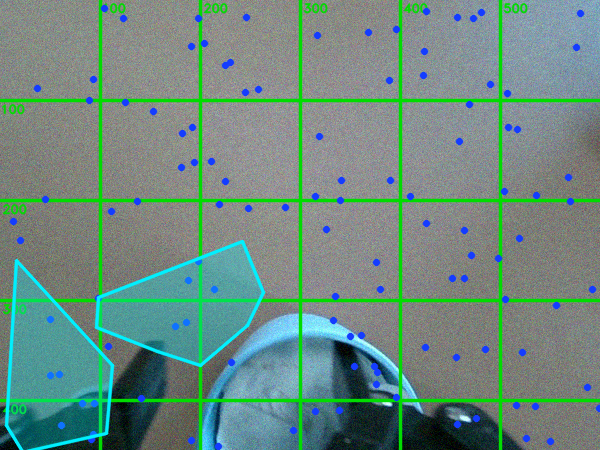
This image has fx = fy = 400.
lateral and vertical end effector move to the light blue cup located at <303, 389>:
Right by 2.2 centimeters; down by 0.9 centimeters
